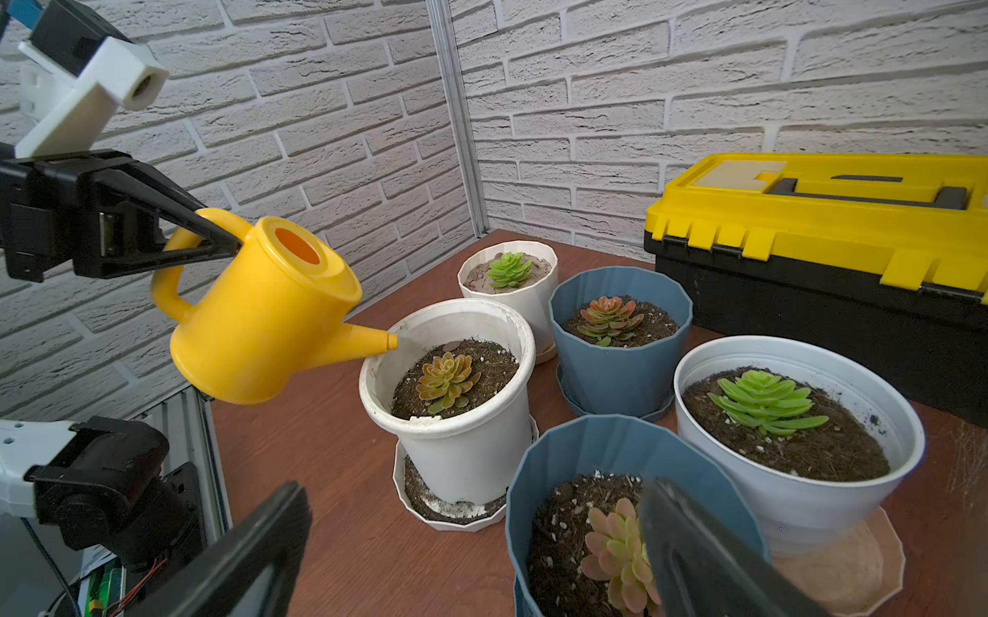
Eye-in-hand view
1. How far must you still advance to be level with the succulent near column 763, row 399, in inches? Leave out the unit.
5.3
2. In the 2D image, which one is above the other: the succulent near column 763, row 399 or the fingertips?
the succulent near column 763, row 399
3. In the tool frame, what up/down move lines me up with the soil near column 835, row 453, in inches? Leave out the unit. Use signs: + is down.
4.0
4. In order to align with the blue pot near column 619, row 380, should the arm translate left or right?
right
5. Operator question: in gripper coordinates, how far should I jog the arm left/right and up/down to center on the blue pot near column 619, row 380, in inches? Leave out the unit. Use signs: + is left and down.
(-5.3, 4.8)
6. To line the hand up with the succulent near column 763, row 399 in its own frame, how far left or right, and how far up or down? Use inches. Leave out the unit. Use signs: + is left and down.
(-8.2, 3.3)
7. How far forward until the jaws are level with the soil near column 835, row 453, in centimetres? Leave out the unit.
10.7
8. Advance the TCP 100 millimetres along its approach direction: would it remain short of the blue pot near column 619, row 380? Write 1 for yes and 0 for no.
1
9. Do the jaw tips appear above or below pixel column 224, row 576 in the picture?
above
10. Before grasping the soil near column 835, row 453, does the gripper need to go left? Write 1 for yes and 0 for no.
0
